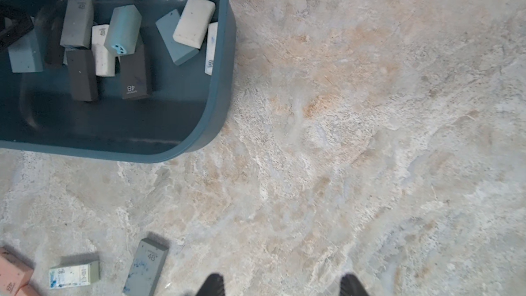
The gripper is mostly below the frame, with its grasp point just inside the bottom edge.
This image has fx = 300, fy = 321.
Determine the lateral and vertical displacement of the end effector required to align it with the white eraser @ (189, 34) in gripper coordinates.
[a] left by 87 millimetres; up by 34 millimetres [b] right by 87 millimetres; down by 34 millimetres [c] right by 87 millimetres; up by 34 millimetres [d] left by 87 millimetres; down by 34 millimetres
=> [a] left by 87 millimetres; up by 34 millimetres
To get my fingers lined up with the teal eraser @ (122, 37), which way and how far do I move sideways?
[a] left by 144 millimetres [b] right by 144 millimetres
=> [a] left by 144 millimetres
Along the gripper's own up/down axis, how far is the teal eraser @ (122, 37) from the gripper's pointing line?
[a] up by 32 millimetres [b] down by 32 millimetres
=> [a] up by 32 millimetres
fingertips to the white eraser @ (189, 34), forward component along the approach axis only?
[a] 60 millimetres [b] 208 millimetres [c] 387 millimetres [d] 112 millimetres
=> [b] 208 millimetres
